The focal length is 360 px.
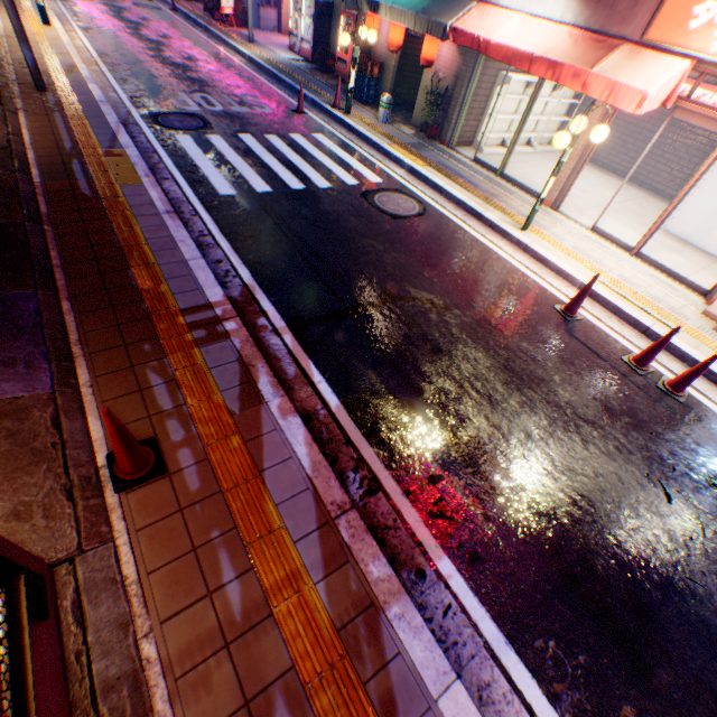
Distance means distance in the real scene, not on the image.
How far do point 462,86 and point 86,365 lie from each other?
11478 millimetres

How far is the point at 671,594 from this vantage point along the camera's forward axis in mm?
3439

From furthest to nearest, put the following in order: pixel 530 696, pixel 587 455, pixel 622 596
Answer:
1. pixel 587 455
2. pixel 622 596
3. pixel 530 696

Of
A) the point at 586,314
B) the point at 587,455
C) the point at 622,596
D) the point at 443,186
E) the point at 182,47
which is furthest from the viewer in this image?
the point at 182,47

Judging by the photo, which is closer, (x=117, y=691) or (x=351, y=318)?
(x=117, y=691)

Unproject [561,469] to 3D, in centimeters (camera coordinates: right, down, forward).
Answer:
(236, 130, 417)

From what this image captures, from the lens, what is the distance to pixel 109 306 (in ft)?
14.1

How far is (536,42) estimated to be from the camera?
766 cm

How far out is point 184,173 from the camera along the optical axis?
291 inches

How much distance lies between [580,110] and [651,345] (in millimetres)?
11894

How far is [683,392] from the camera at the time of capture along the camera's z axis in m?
5.46

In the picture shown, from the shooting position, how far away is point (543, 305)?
650 cm

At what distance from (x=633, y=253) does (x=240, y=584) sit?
9.81 m

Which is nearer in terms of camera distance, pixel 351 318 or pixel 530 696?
pixel 530 696

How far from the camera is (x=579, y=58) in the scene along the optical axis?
711 centimetres

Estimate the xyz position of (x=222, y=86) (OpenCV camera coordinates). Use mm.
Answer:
(-4565, -9112, 12023)

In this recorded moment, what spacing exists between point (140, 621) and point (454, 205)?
924cm

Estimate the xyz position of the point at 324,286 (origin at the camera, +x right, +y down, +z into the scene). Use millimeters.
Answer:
(-542, -1147, 5691)

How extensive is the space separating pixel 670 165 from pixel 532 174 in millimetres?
4534

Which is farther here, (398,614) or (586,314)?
(586,314)

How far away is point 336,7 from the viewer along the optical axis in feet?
49.6

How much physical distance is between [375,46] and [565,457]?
48.6ft

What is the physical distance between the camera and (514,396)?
483 cm
